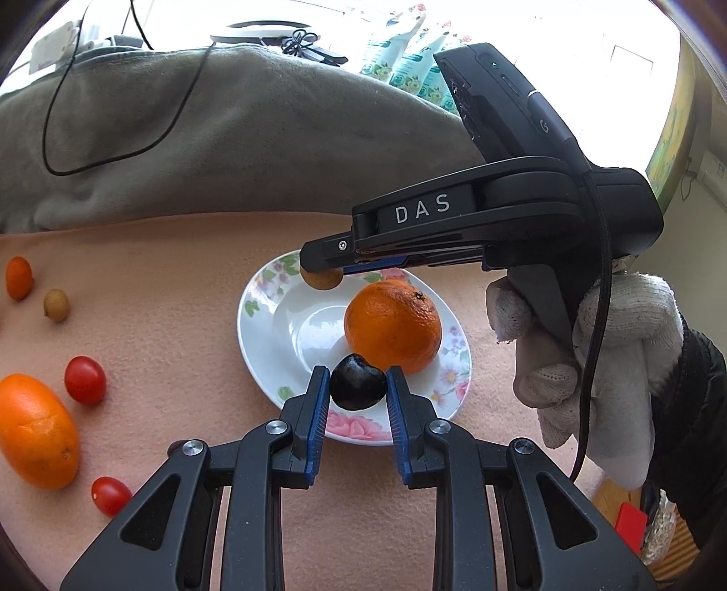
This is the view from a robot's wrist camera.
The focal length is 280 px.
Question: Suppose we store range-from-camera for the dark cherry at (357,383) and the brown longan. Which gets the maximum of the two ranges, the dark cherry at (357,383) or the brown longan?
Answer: the brown longan

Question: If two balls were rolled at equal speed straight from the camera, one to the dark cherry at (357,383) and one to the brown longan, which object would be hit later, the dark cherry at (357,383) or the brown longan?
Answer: the brown longan

